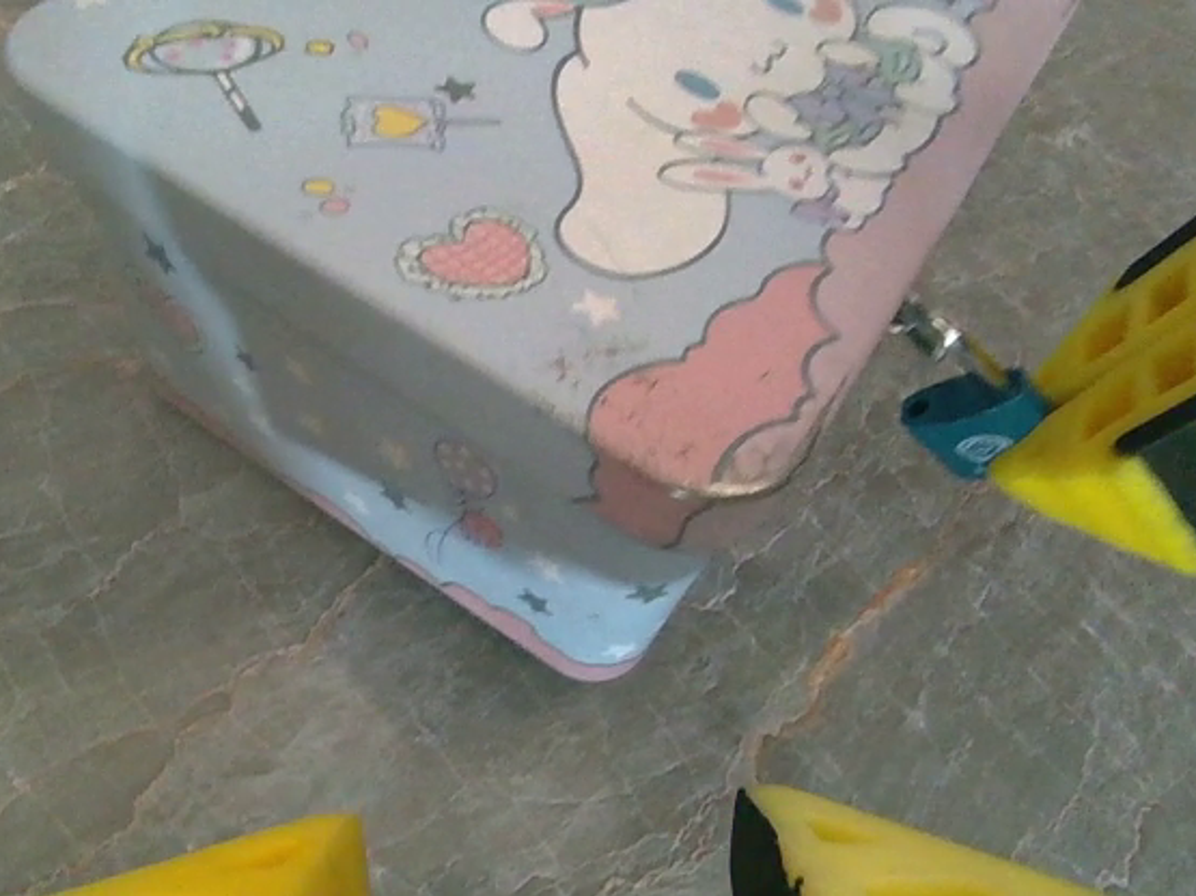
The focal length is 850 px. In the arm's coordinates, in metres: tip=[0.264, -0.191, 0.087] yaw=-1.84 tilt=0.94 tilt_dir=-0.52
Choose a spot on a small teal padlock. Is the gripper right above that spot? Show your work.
Small teal padlock: pixel (970, 418)
Spot straight below the gripper: (423, 871)
Gap right in the image ≈ 0.092 m
Gap up in the image ≈ 0.079 m
Image right, in the arm's axes = (cos(yaw), sin(yaw)) = (cos(-1.84), sin(-1.84)) = (-0.266, -0.964)
Image up, in the arm's axes = (-sin(yaw), cos(yaw)) = (0.964, -0.266)
Move = gap right × image right + gap up × image up = 0.092 × (-0.266, -0.964) + 0.079 × (0.964, -0.266) = (0.052, -0.110) m
Target = tip + move = (0.264, -0.191) + (0.052, -0.110) = (0.316, -0.301) m
Distance to move = √(0.052² + (-0.110)²) = 0.122 m
Lined up (within 0.02 m)? 0.122 ≥ 0.02, so no
